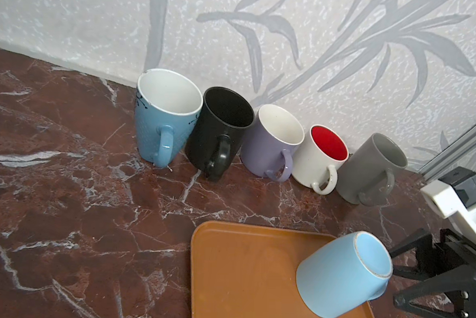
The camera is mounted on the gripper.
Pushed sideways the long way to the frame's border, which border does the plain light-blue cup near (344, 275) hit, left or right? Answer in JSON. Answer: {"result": "left"}
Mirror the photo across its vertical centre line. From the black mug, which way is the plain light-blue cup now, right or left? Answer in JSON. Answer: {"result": "left"}
